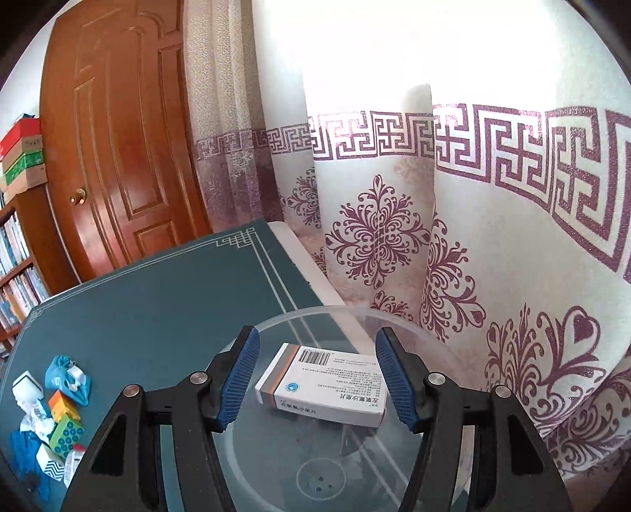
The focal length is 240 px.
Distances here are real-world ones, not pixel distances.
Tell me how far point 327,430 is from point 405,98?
12.59 inches

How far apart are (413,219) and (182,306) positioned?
0.33 meters

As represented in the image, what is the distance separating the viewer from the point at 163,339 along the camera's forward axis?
259mm

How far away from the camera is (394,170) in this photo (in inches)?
9.61

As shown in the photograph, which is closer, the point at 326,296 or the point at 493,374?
the point at 493,374

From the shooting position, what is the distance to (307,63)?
186 mm

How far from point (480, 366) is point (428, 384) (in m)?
0.12

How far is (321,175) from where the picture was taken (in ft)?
0.80

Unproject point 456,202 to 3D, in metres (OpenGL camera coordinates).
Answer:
(0.095, 0.044, -0.141)

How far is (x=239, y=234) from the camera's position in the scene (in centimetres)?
48.4

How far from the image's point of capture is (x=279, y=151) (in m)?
0.40

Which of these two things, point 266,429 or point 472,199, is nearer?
point 472,199

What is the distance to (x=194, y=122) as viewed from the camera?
0.42 m

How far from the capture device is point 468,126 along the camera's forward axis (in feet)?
0.35

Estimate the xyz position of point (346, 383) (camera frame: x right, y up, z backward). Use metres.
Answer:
(0.023, -0.091, -0.172)

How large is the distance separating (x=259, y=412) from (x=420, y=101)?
1.105 feet

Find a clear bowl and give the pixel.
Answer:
(320,459)

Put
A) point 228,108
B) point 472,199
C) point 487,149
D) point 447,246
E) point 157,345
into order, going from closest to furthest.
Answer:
point 487,149 → point 472,199 → point 447,246 → point 157,345 → point 228,108

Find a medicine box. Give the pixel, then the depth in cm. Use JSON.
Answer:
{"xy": [321, 384], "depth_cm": 17.3}
